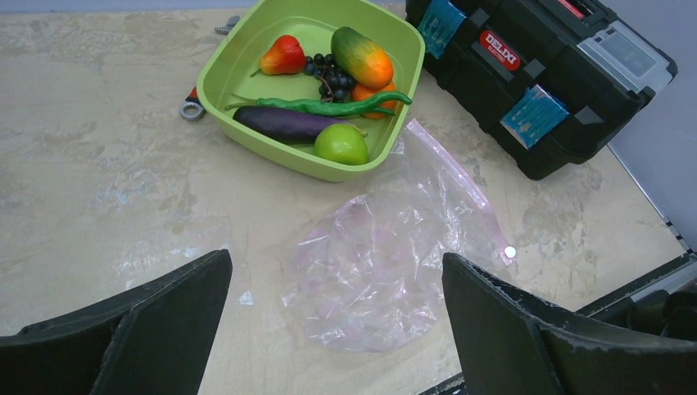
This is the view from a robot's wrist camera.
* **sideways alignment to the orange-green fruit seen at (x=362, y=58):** 20 mm to the right
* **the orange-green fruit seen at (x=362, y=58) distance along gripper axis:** 422 mm
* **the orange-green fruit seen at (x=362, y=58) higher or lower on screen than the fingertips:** higher
